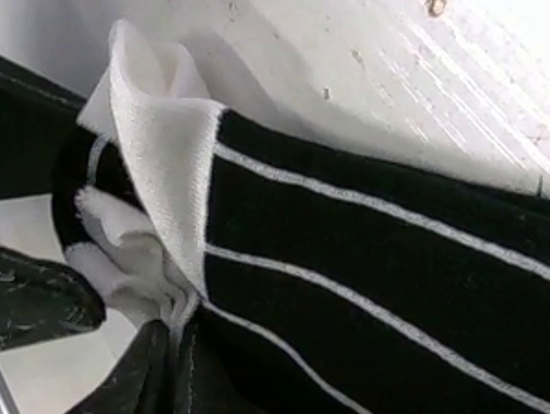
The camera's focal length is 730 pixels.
closer to viewer the surface at (495, 377) vs the surface at (178, 193):
surface at (495, 377)
the surface at (154, 8) distance to camera (millimeters):
139
depth to the surface at (167, 191) (millimeters):
121
distance camera to the surface at (257, 196) (millimeters):
110
the surface at (28, 167) z-depth (millimeters):
158
